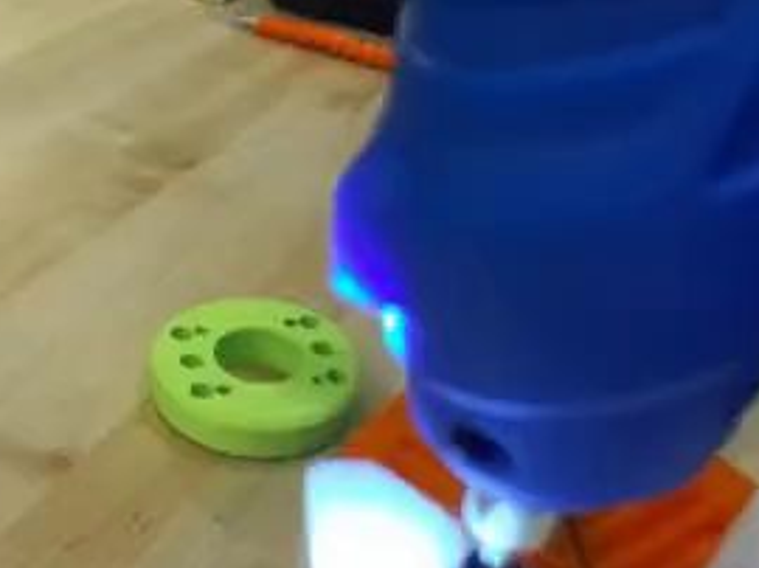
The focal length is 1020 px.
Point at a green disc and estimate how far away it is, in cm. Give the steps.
Pixel: (254, 361)
Opposite edges: (150, 378), (358, 378)
Size in the image = 358 − 150 = 208 px
True size ≈ 8.6 cm
Depth = focal length × true size / size in the image = 1020 × 8.6 / 208 = 42.2 cm
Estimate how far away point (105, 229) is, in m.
0.536
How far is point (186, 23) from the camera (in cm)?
78.6
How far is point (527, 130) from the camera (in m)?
0.098
